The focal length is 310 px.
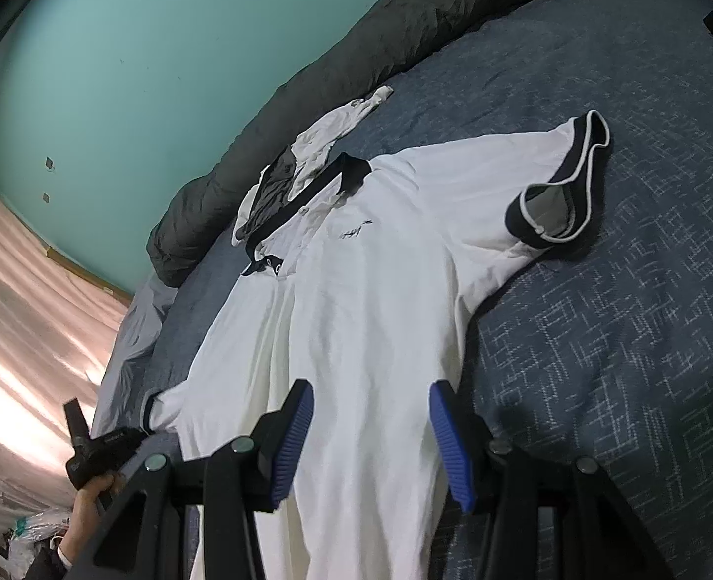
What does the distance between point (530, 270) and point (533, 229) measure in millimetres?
36

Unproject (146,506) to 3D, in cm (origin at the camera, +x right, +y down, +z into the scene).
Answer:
(-5.2, 5.1, 4.5)

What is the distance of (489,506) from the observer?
0.06m

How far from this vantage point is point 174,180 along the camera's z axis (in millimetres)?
1190

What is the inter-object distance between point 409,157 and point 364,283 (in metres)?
0.17

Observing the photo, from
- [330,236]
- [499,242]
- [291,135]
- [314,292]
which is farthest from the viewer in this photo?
[291,135]

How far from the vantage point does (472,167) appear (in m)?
0.24

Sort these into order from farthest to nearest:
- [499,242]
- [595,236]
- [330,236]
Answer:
1. [330,236]
2. [499,242]
3. [595,236]

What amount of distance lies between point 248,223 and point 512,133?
1.989 feet

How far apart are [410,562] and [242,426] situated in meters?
0.23

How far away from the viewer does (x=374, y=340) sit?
21.4 cm

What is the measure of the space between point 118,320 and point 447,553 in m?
2.19

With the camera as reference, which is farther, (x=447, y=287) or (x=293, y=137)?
(x=293, y=137)

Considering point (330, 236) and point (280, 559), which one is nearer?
point (280, 559)

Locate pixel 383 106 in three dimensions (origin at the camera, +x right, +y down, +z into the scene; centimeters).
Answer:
(5.4, -41.0, 58.8)

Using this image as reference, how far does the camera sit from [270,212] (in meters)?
0.65

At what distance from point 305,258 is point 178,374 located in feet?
1.49

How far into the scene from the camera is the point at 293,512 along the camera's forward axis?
0.17 meters

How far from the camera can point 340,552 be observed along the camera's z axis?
12.7cm

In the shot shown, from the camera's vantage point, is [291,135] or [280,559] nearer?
[280,559]

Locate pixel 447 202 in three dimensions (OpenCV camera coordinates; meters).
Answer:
(0.074, -0.073, 0.237)

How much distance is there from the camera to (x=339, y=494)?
15.6cm

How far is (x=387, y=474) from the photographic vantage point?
14.5cm
